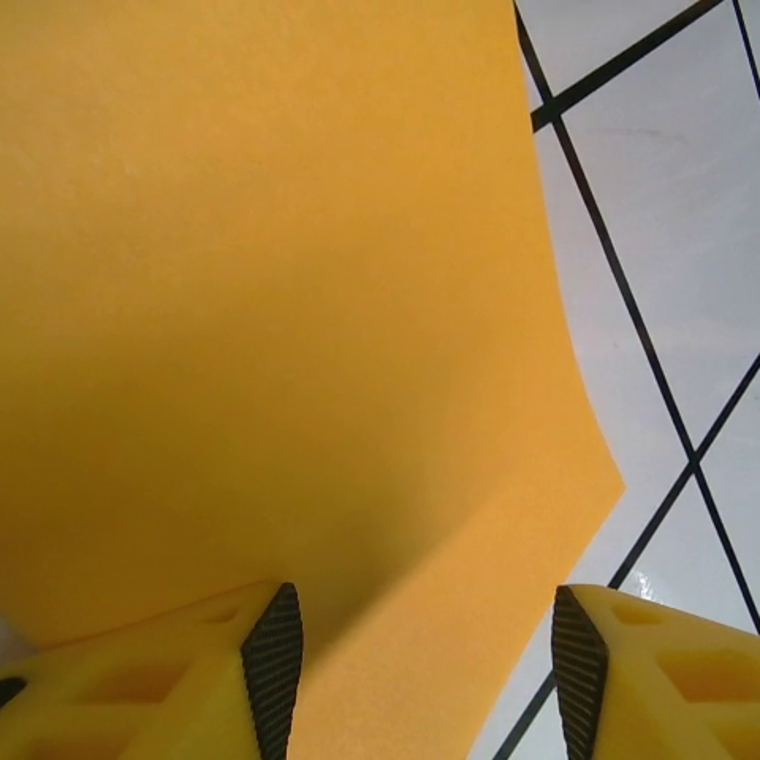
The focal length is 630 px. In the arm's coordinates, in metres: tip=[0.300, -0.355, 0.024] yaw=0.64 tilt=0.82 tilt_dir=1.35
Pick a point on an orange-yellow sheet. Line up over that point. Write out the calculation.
Orange-yellow sheet: pixel (241, 333)
Where the gripper would land: (375, 591)
Error right in the picture ≈ -0.024 m
Error up in the picture ≈ 0.042 m
Picture right, in the arm's axes = (cos(yaw), sin(yaw)) = (cos(0.64), sin(0.64)) = (0.802, 0.597)
Picture up, in the arm's axes = (-sin(yaw), cos(yaw)) = (-0.597, 0.802)
Move = error right × picture right + error up × picture up = -0.024 × (0.802, 0.597) + 0.042 × (-0.597, 0.802) = (-0.044, 0.019) m
Goal = tip + move = (0.300, -0.355) + (-0.044, 0.019) = (0.256, -0.336) m
Length of the move = √((-0.044)² + 0.019²) = 0.048 m
Lined up already (within 0.02 m)? 0.048 ≥ 0.02, so no
